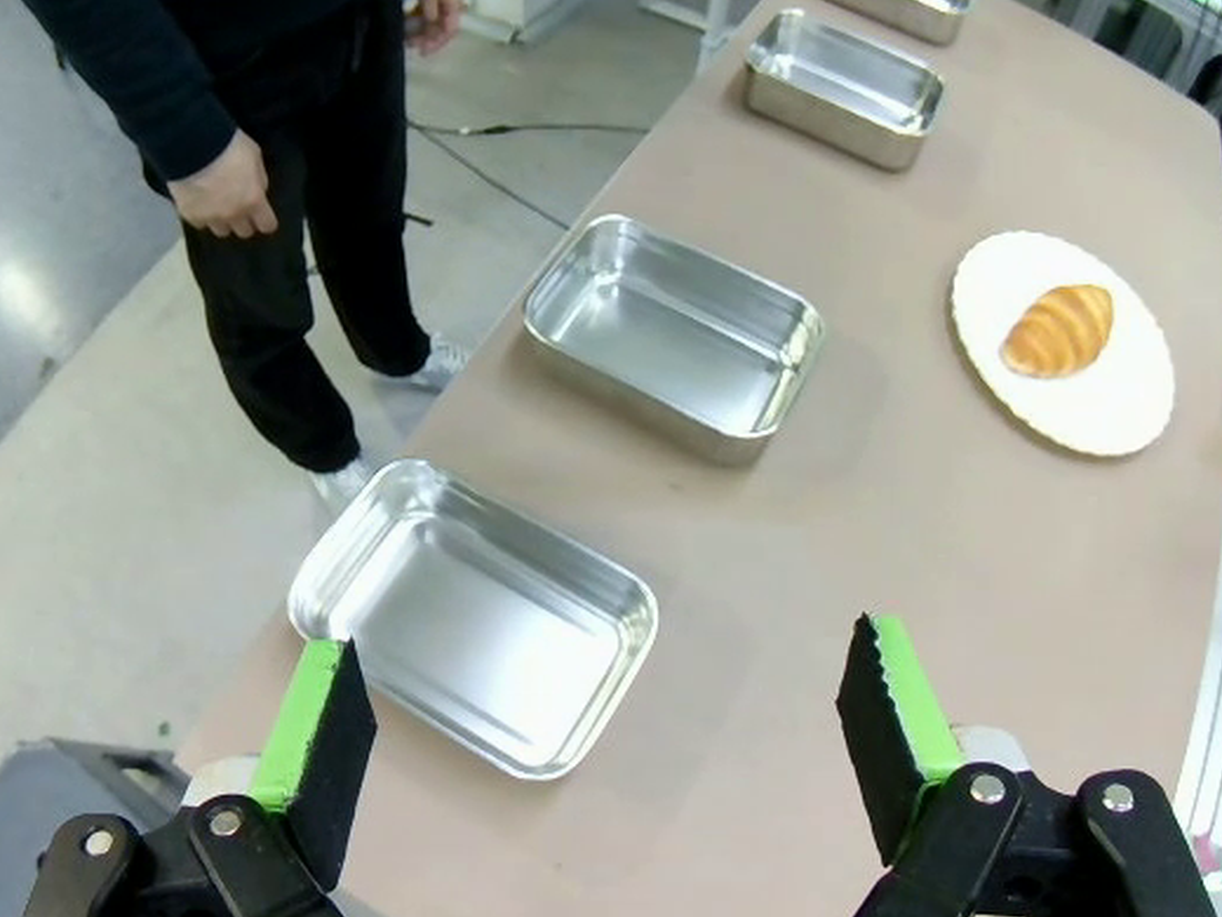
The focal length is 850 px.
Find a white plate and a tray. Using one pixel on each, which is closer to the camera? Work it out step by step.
White plate: at (1110, 410), depth ≈ 57.9 cm
Tray: at (499, 628), depth ≈ 50.1 cm
Depths: 50.1 < 57.9
Closer to the camera: tray
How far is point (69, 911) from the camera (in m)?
0.072
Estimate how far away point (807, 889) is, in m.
0.424
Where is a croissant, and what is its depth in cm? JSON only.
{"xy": [1063, 330], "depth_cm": 58.2}
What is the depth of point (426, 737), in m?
0.466
